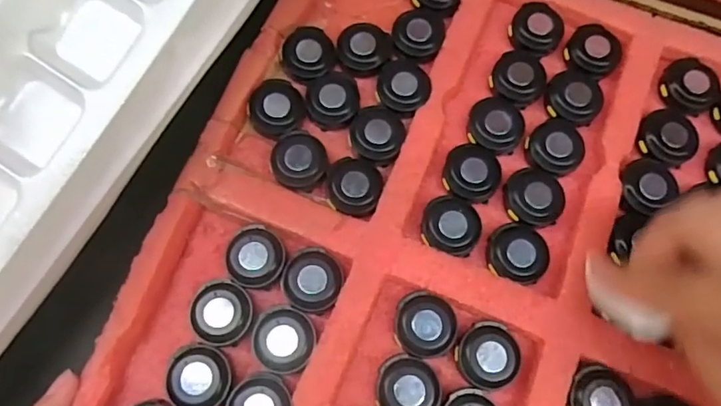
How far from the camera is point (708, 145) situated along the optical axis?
0.944 feet

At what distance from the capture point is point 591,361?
0.245 m

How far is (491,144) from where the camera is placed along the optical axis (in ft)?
0.915

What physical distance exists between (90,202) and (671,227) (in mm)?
246

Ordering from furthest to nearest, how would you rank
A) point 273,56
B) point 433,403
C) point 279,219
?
point 273,56, point 279,219, point 433,403

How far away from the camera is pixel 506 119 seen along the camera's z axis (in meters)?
0.279

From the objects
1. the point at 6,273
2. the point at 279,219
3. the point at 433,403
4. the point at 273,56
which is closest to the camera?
the point at 6,273

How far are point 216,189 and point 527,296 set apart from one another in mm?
162

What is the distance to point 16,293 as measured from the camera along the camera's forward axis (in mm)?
219

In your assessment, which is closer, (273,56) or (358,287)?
(358,287)

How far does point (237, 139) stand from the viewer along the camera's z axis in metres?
0.281

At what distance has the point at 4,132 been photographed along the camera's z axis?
22.7 centimetres

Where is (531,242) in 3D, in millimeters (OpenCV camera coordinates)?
(85, 20, 259)

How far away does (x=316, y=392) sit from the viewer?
9.33 inches

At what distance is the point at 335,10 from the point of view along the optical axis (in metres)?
0.305

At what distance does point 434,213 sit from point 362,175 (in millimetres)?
42

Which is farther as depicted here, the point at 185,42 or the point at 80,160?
the point at 185,42

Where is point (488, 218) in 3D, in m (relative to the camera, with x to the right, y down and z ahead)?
(0.067, 0.008, 0.274)

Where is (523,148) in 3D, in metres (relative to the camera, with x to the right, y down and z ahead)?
(0.089, -0.030, 0.285)

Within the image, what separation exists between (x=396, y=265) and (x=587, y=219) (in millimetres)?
100

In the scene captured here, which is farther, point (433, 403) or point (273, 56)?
point (273, 56)

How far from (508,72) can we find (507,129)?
33 mm

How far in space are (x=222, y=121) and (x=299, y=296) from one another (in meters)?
0.101
